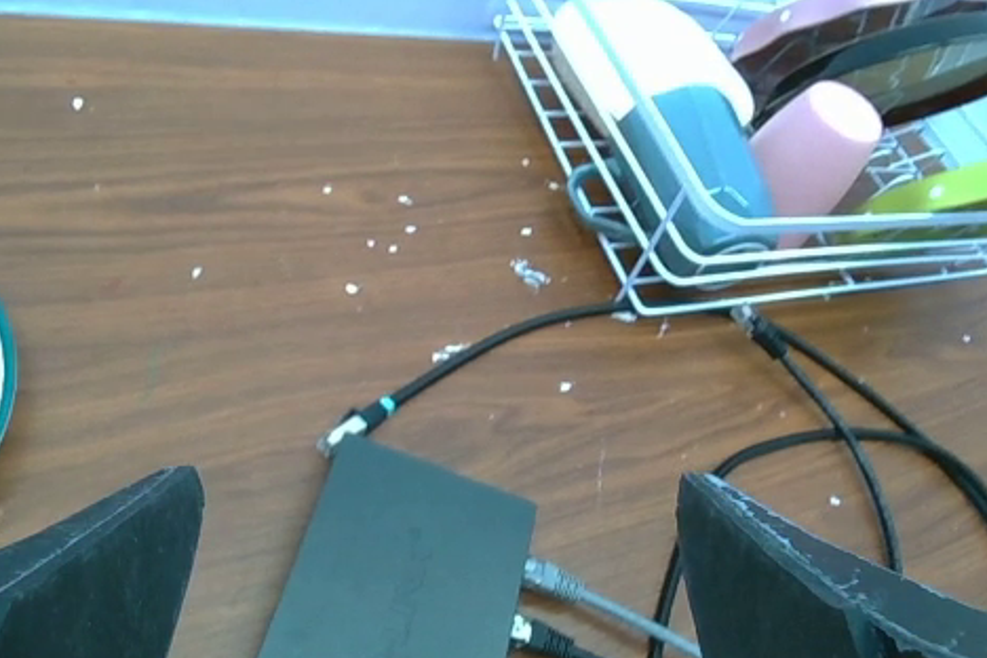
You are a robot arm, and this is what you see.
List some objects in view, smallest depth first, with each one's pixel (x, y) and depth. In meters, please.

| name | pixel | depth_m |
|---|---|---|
| blue mug | [701, 119] | 0.500 |
| pink cup | [819, 144] | 0.508 |

